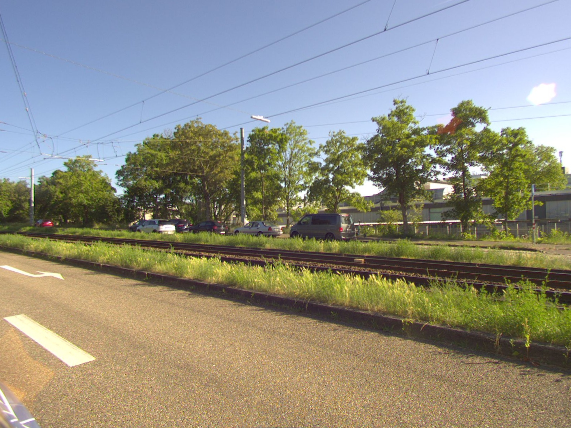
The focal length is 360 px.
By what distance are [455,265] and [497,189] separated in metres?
17.6

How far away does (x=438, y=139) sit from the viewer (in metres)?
26.1

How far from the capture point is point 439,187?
200 ft

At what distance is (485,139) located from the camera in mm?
27206

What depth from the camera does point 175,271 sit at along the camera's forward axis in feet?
26.7

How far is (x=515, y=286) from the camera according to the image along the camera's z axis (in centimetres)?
756

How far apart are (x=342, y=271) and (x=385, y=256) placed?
13.9ft

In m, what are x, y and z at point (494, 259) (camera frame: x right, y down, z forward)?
(6.54, 1.37, 11.25)

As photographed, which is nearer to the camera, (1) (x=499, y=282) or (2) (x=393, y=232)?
(1) (x=499, y=282)

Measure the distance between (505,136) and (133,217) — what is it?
50.1 m

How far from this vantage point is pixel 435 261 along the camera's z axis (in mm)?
11699

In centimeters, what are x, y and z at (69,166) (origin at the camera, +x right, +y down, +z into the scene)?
(-3875, -820, 6327)

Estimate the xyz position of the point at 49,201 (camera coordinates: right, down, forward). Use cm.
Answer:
(-4778, -247, 7131)

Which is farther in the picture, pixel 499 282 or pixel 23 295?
pixel 499 282

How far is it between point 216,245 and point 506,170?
20117 mm

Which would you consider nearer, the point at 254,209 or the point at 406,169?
the point at 406,169

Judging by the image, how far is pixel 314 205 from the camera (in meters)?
41.2

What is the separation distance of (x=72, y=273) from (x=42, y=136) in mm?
17594

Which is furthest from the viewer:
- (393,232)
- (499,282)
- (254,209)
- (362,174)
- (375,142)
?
(254,209)

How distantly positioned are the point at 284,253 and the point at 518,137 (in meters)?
20.1

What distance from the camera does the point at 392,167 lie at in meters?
24.6

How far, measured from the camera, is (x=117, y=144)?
999 inches

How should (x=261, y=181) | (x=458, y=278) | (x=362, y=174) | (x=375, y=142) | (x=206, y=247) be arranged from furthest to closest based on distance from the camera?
(x=261, y=181) → (x=362, y=174) → (x=375, y=142) → (x=206, y=247) → (x=458, y=278)
